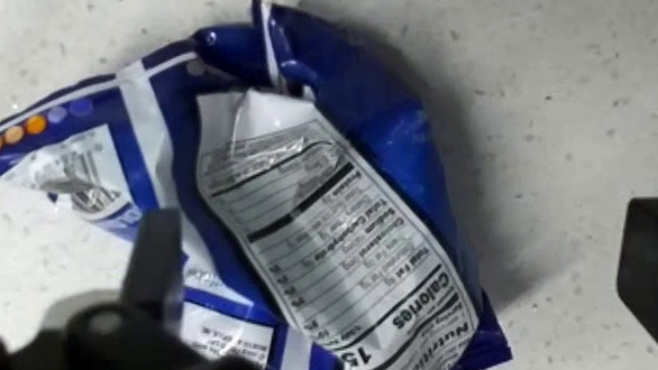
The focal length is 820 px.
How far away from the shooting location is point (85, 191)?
20.3 centimetres

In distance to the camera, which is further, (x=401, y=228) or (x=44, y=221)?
(x=44, y=221)

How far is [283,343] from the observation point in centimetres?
23.4

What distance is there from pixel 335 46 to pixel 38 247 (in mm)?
131

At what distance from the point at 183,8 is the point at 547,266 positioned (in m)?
0.149

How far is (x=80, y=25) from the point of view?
9.40 inches

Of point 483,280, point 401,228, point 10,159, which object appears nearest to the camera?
point 10,159

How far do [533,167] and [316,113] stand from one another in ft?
0.280

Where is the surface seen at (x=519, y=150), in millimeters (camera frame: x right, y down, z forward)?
(59, -11, 265)

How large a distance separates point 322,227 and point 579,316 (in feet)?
0.369

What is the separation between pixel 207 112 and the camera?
8.42 inches

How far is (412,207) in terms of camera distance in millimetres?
234

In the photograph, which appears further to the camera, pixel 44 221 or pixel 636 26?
pixel 44 221

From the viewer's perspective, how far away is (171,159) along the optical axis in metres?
0.206

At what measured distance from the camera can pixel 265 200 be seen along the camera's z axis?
230 mm

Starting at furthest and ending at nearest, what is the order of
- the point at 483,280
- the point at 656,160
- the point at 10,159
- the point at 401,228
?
the point at 483,280, the point at 656,160, the point at 401,228, the point at 10,159

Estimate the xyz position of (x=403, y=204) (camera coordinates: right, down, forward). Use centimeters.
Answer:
(2.0, 0.5, 23.4)

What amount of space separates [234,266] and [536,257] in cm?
11.8

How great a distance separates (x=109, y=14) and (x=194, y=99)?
0.049 meters

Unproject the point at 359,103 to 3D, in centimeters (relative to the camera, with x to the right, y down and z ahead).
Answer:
(0.8, -2.2, 22.6)

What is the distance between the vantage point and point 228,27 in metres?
0.233

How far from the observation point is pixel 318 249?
0.765ft

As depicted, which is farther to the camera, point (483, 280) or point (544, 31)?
point (483, 280)
